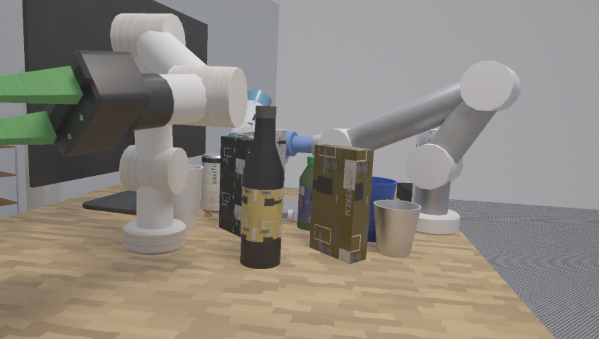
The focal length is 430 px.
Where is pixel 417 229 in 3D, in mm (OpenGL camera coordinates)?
(230, -118, -835)

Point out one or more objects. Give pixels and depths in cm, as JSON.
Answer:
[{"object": "bottle", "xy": [262, 196], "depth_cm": 59.4}, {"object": "box", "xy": [341, 201], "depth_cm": 65.1}, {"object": "cup", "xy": [395, 227], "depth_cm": 67.1}]

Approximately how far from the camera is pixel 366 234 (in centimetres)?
66.2

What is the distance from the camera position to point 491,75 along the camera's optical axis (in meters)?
0.74

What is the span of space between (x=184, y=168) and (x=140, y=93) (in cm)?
30.6

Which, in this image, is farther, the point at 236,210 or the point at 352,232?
the point at 236,210

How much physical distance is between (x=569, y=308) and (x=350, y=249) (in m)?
2.33

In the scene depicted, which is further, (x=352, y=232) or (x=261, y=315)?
(x=352, y=232)

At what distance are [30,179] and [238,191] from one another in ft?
1.09

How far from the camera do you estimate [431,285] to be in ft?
1.90

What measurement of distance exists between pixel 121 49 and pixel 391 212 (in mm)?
466

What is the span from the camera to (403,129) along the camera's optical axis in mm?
890

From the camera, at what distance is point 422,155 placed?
0.82m

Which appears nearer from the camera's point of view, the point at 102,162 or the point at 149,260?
the point at 149,260

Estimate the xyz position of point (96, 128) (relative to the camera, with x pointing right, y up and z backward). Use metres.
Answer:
(-0.188, 0.038, -0.394)

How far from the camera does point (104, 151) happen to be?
83.7 cm

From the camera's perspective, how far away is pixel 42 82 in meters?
0.34

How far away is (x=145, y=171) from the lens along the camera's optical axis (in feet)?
2.08
